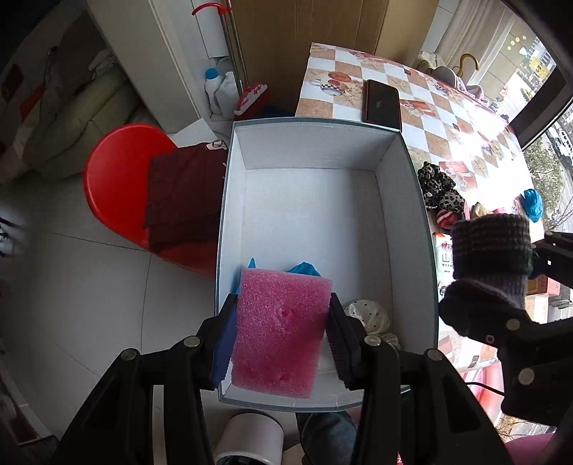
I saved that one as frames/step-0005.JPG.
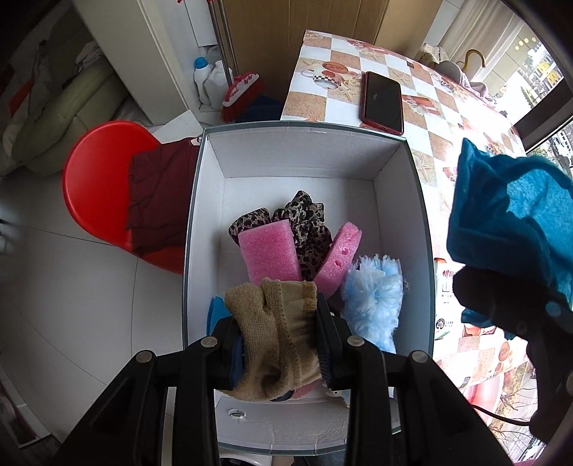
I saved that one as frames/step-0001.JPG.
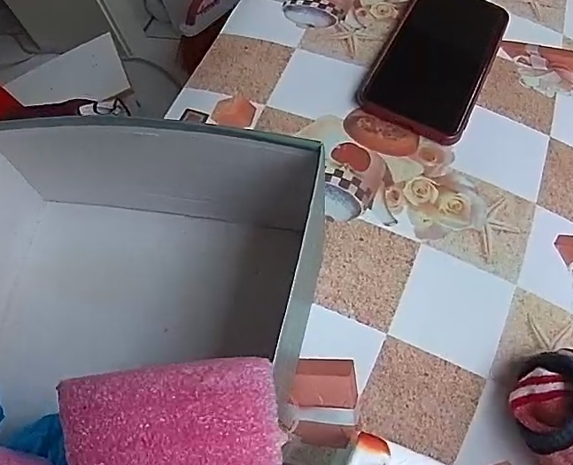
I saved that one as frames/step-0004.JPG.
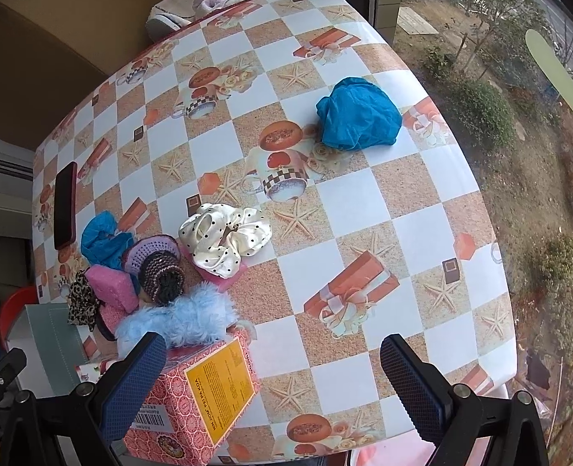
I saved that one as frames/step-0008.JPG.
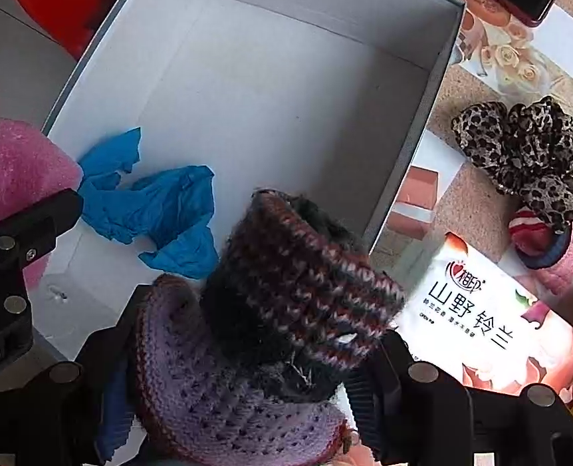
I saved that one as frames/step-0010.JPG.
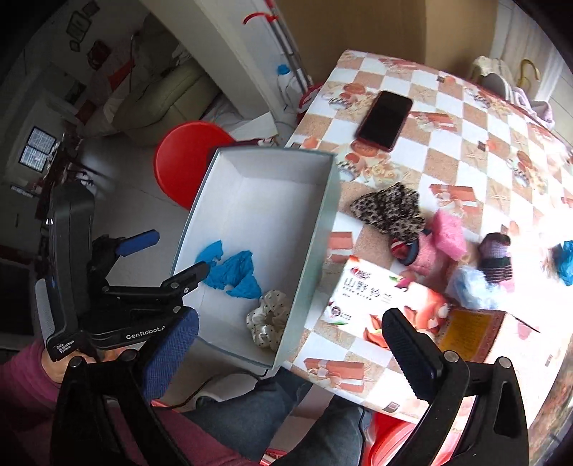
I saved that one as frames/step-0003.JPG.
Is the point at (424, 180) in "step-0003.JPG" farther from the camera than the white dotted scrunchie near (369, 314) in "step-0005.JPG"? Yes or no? Yes
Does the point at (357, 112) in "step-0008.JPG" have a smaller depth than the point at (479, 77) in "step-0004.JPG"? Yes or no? Yes
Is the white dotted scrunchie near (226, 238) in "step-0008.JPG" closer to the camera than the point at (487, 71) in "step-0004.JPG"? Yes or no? Yes
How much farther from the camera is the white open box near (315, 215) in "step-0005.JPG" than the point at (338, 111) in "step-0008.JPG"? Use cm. 6.1 cm
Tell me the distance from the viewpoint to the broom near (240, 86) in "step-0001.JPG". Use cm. Roughly 71.6 cm
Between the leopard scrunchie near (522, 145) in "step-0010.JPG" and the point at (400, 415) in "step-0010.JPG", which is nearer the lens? The point at (400, 415) in "step-0010.JPG"
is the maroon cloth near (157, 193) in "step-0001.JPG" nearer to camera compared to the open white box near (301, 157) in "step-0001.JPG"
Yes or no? No
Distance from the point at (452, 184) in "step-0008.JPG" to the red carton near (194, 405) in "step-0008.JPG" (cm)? Roughly 33.4 cm
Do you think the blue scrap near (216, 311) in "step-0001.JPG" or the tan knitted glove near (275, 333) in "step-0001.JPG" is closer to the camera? The tan knitted glove
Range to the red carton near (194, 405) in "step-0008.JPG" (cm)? Roughly 14.0 cm
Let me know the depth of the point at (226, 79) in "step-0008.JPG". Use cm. Roughly 32.6 cm
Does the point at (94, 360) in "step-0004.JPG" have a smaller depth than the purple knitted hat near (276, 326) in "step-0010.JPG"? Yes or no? No
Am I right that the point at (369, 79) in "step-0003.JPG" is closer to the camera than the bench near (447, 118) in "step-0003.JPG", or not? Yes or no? No
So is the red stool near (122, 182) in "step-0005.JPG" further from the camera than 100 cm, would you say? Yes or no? No
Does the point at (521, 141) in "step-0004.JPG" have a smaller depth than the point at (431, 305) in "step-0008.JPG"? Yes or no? No
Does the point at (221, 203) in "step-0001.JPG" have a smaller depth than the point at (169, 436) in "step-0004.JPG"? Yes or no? No
